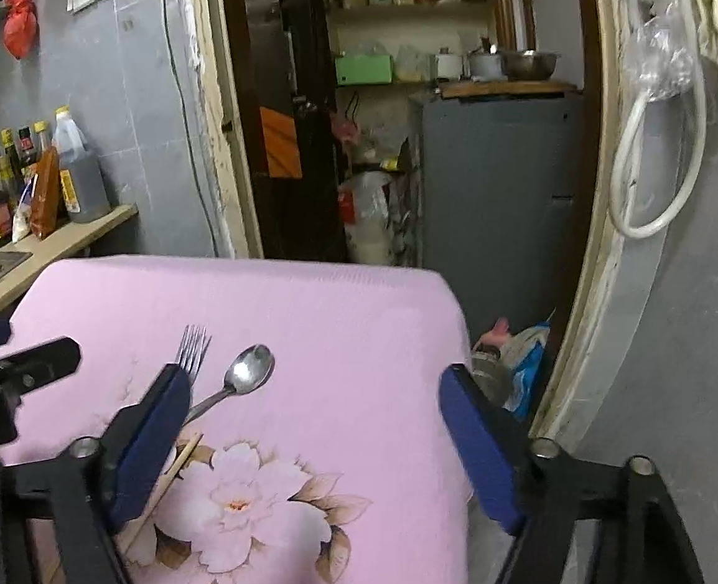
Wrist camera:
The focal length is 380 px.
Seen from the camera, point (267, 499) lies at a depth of 19 centimeters.
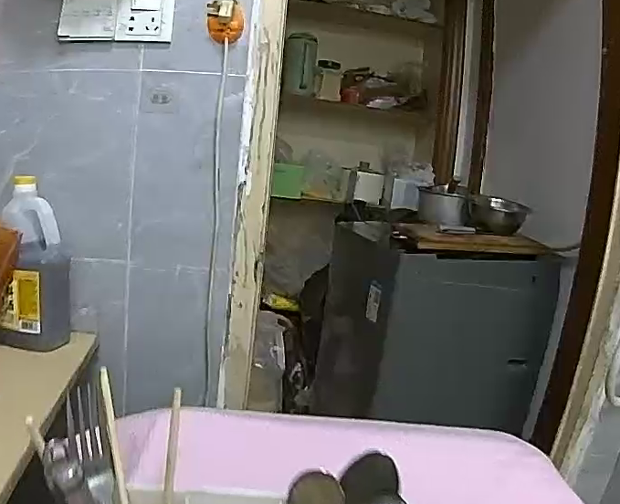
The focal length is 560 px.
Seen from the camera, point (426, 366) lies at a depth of 135 centimeters.
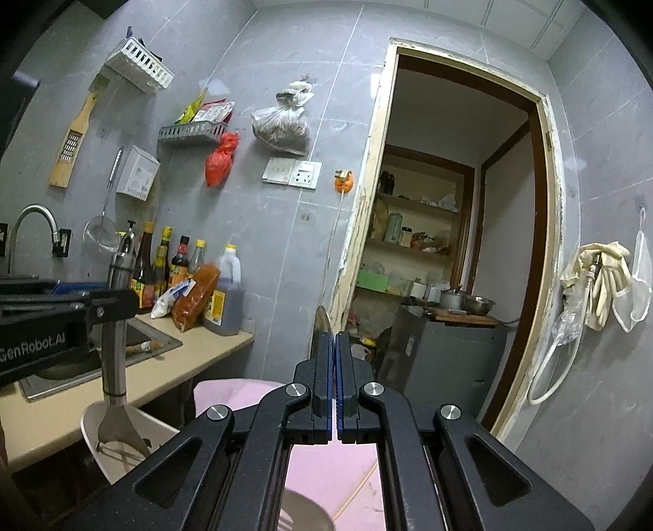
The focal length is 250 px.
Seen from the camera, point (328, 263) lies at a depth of 71 centimeters.
